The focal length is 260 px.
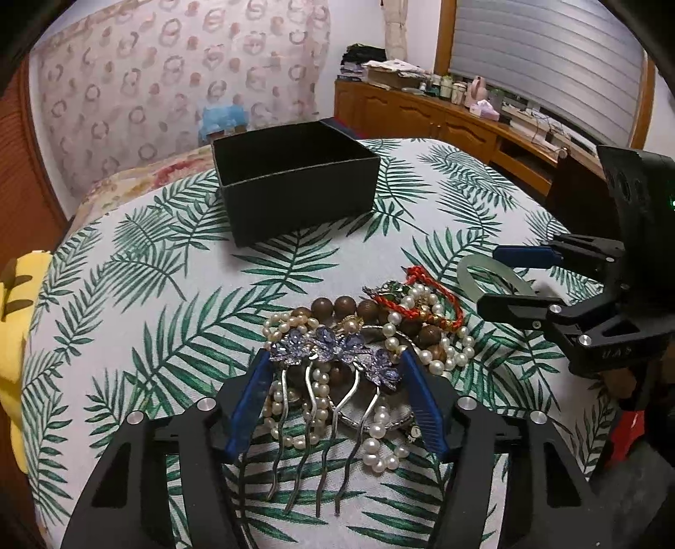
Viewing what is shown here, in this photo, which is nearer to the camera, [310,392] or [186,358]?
[310,392]

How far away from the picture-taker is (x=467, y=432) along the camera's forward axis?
0.061 meters

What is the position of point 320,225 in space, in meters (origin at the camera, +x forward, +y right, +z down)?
(0.218, -0.014, -0.053)

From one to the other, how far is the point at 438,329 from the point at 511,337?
0.240ft

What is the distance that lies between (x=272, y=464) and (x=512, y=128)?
170.9 centimetres

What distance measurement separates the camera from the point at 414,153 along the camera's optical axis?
0.351 m

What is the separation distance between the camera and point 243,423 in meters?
0.074

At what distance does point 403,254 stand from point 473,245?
0.255 ft

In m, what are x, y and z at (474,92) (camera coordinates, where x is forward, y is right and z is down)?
(1.058, 0.822, -1.167)

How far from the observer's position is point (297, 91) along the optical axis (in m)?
1.639

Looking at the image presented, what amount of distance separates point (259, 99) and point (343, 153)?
6.499ft

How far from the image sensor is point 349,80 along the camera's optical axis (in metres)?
1.648

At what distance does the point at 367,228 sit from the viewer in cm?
22.0

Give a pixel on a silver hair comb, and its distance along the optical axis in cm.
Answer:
[336,346], 12.2 cm

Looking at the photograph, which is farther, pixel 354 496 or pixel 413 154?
pixel 413 154

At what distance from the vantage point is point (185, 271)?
17.9 cm

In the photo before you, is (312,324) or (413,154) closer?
(312,324)

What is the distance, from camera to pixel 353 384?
122 mm
